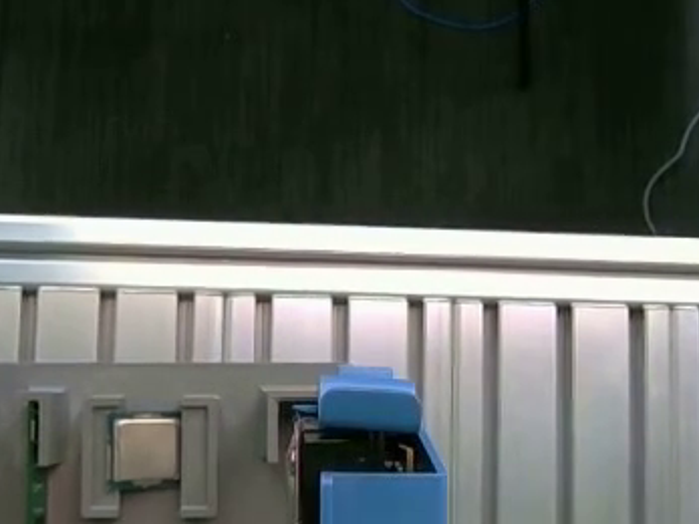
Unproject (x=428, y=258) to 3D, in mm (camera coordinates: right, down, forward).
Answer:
(41, -1, 423)

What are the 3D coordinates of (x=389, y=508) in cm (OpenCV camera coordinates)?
(0.6, 3.9, 12.2)

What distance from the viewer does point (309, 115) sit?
1.259 m

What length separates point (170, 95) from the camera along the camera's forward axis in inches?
48.82

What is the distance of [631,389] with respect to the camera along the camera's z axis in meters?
0.426

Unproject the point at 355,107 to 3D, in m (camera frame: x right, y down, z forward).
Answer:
(0.007, -0.236, 1.270)

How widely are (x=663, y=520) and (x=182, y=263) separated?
28.4 centimetres

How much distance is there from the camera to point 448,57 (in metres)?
1.303

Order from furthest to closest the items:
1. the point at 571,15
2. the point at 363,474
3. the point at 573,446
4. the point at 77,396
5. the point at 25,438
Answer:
the point at 571,15, the point at 573,446, the point at 77,396, the point at 25,438, the point at 363,474

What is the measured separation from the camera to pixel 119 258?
40.5cm

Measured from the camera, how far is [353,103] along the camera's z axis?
4.169 ft

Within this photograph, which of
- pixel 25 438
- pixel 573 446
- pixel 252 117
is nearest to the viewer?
pixel 25 438

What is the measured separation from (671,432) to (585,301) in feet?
0.272

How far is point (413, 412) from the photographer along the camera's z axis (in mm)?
140

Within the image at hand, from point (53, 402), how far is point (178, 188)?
0.881 metres

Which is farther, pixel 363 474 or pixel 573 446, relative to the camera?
pixel 573 446

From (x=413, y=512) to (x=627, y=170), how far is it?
1277mm

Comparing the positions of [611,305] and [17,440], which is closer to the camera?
[17,440]

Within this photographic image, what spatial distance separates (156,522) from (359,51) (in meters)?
1.024

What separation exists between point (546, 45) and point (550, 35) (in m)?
0.019

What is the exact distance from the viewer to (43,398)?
35.7cm

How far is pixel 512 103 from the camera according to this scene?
1304mm

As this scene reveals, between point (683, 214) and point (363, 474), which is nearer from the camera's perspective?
point (363, 474)
